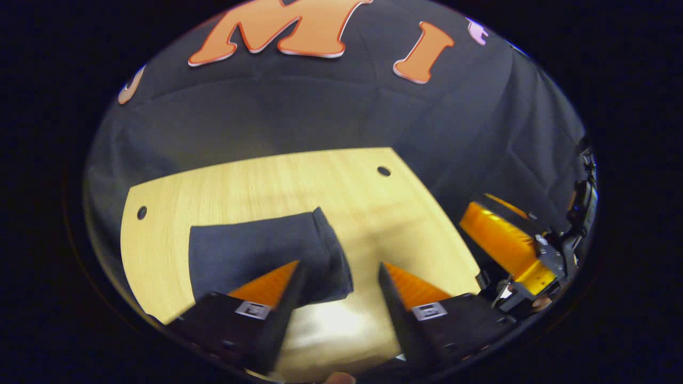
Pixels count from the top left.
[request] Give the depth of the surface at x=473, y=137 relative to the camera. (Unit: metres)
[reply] 0.552 metres
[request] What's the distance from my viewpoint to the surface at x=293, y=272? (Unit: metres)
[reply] 0.126 metres
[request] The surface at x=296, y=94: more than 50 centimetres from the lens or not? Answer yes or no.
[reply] no
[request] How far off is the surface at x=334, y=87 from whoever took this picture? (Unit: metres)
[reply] 0.279 metres
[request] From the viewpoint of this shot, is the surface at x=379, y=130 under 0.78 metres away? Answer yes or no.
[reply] yes
